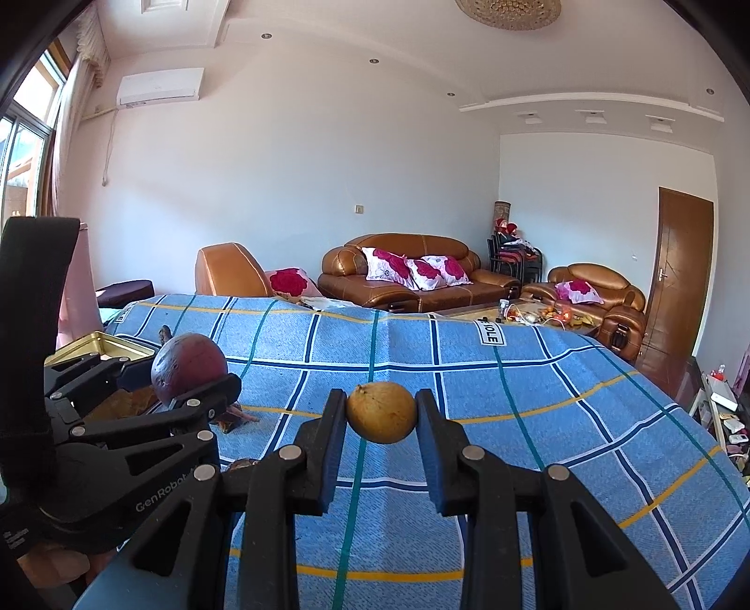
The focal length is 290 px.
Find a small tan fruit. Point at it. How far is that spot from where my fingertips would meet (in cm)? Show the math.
Where the fingertips would meet: pixel (380, 402), depth ≈ 12.9 cm
Small tan fruit: pixel (381, 409), depth ≈ 10.4 cm
Forward = object depth − fingertip depth = 10.4 − 12.9 = -2.5 cm
Right of the fingertips ≈ 0.0 cm
Down from the fingertips ≈ -0.4 cm
Straight-line distance = √(forward² + right² + down²) = √((-2.5)² + 0.0² + (-0.4)²) = 2.5 cm
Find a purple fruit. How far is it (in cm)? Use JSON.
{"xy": [188, 361], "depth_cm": 13.3}
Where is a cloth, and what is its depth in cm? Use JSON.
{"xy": [553, 388], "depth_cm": 28.1}
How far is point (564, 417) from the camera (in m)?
0.238
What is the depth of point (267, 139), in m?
2.063
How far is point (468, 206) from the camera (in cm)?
366.8
